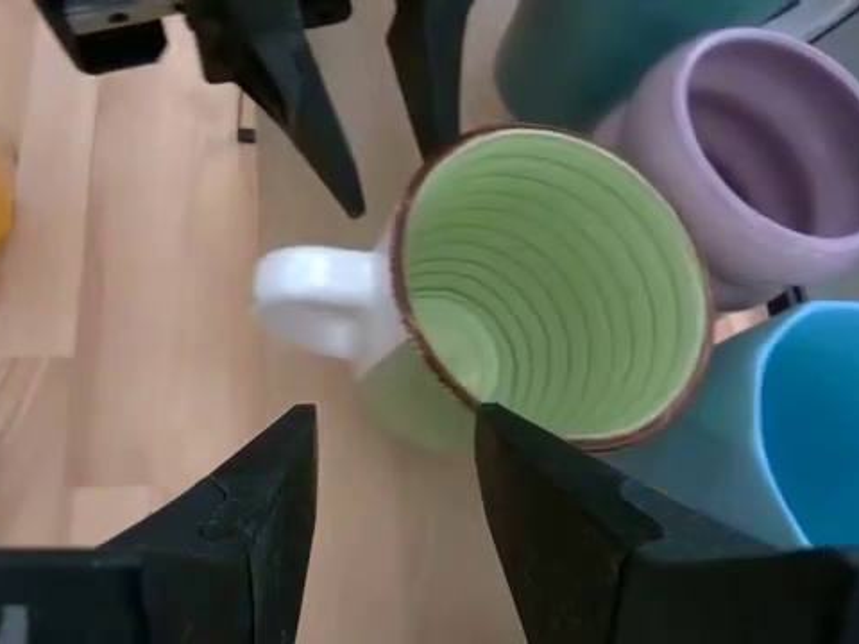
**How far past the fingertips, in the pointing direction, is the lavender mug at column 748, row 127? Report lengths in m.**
It's 0.12 meters.

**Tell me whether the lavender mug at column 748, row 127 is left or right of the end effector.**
right

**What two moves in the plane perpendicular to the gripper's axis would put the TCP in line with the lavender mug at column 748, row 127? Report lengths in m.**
Shift 0.13 meters right and 0.05 meters up.

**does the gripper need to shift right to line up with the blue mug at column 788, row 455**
yep

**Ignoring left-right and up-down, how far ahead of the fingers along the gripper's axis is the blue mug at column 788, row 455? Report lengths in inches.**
4 inches forward.

